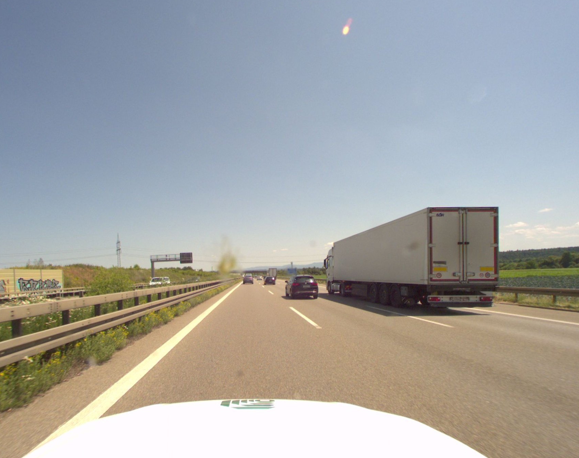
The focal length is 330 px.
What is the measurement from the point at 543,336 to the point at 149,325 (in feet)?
32.9

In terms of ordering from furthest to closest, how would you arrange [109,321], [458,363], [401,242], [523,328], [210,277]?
[210,277] → [401,242] → [523,328] → [109,321] → [458,363]

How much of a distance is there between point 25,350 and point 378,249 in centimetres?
1615

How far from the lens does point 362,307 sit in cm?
1637

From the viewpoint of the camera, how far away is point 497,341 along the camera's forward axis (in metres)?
7.96

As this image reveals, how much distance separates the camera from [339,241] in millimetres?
24988

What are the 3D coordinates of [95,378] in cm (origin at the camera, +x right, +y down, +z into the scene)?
(-296, 223, 446)

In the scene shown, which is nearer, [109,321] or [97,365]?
[97,365]

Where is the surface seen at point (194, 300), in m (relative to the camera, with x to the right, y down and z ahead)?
(-4.94, 3.64, 16.29)

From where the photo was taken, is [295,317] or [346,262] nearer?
[295,317]

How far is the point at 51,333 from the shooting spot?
4589 mm

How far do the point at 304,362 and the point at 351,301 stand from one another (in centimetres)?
1470

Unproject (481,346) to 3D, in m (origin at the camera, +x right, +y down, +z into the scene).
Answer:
(4.05, 2.51, 7.48)

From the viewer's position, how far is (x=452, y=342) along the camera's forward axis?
7.75 meters

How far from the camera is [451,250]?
40.1 feet

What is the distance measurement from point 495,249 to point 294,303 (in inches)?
390

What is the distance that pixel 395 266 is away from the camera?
1592 cm

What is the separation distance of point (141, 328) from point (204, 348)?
2.32 m

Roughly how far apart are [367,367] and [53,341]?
16.8ft

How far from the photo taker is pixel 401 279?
15.2 meters

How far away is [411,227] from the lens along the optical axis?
578 inches

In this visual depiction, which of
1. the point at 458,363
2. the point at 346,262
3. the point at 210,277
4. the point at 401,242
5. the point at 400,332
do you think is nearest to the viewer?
the point at 458,363

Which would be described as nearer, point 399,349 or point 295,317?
point 399,349
